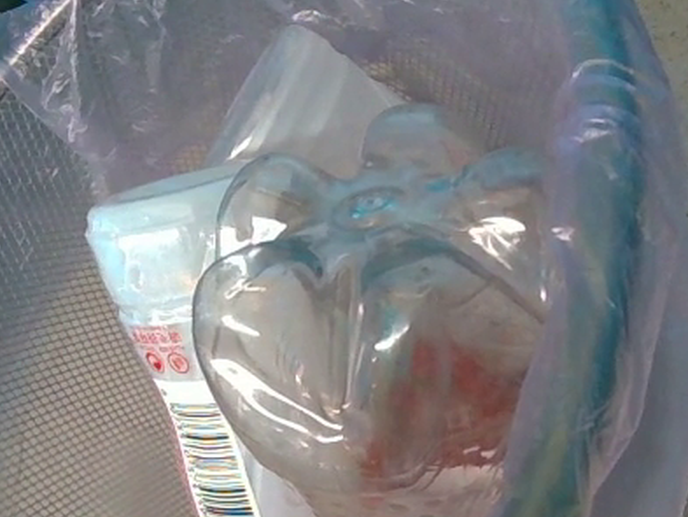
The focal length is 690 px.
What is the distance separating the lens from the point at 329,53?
0.23 m

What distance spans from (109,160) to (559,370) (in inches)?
8.80

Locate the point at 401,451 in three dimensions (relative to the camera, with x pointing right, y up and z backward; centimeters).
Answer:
(1.2, -3.9, -13.5)

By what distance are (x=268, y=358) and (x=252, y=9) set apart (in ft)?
0.46

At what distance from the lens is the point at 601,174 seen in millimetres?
93

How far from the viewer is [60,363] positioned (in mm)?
253

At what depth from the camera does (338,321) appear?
14.4 centimetres

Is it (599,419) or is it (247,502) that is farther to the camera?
(247,502)

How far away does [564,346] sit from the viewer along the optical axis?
0.08m

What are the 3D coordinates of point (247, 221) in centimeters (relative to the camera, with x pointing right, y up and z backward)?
(-2.5, 0.9, -18.2)

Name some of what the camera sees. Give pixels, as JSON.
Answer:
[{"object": "base-up bottle", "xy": [382, 337]}]

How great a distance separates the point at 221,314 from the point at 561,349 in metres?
0.09

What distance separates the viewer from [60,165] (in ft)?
0.87

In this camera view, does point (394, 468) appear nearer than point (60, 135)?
Yes

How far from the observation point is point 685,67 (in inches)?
16.43

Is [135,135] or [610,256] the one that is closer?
[610,256]

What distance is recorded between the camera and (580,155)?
0.10 meters
